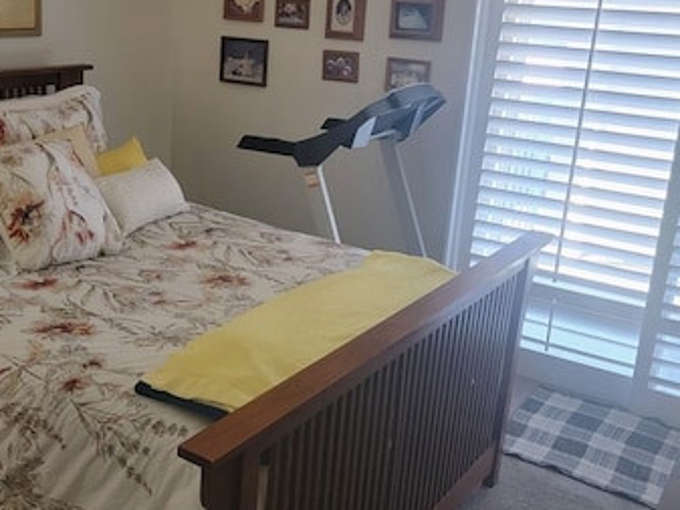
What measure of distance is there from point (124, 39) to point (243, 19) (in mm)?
558

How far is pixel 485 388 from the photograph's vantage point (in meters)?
2.60

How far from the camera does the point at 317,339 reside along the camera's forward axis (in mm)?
2109

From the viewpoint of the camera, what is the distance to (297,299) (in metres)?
2.37

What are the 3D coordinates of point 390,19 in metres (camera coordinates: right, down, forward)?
(0.20, -0.97, 3.47)

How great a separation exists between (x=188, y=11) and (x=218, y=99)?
0.46 metres

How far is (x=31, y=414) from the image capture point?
1.86 metres

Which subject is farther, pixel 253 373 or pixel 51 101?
pixel 51 101

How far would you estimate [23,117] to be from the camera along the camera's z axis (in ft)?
9.59

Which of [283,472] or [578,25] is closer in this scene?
[283,472]

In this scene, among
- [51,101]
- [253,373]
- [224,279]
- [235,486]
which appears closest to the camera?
[235,486]

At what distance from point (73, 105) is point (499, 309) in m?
1.75

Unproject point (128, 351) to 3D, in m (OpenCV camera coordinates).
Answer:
(-0.52, 0.24, 2.03)

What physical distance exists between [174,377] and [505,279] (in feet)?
3.36

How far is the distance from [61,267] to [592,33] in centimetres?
202

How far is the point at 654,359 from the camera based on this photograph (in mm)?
3250

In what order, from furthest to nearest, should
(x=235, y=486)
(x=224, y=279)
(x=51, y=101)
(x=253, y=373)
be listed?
(x=51, y=101) → (x=224, y=279) → (x=253, y=373) → (x=235, y=486)

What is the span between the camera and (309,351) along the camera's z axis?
2.04m

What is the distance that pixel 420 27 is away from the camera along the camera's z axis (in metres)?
3.41

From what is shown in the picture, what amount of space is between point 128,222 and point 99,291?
0.54 metres

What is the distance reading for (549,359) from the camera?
352 centimetres

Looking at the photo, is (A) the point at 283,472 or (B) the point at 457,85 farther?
(B) the point at 457,85

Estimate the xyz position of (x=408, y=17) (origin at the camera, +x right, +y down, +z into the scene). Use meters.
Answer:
(0.27, -0.96, 3.42)
